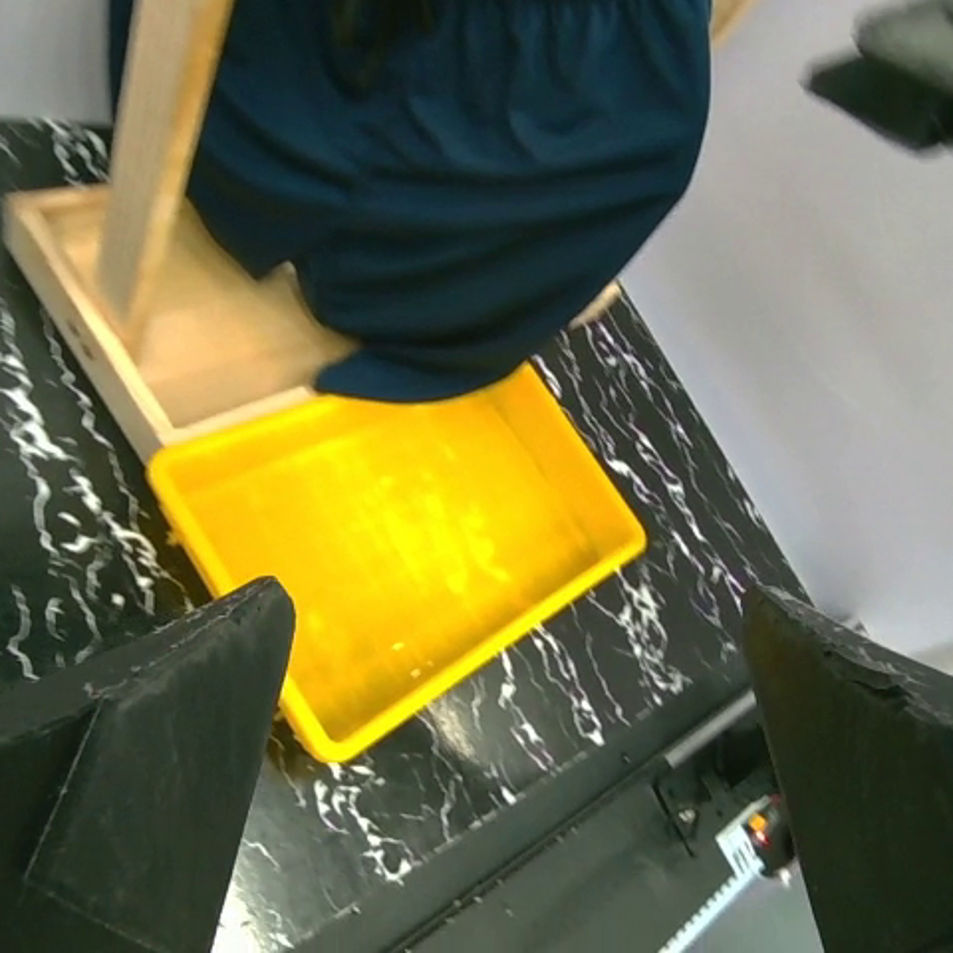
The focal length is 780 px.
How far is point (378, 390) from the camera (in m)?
0.642
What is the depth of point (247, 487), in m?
0.617
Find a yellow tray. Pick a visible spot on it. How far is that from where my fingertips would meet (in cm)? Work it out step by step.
Where the fingertips would meet: pixel (518, 584), depth: about 14.9 cm
Yellow tray: pixel (427, 531), depth: about 68.9 cm
Ahead = object depth - fingertip depth = 68.9 - 14.9 = 54.0 cm
Right of the fingertips: about -8.8 cm
Down from the fingertips: about 2.3 cm
Distance = sqrt(ahead^2 + right^2 + down^2) = sqrt(54.0^2 + (-8.8)^2 + 2.3^2) = 54.8 cm
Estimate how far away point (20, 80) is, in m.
0.640
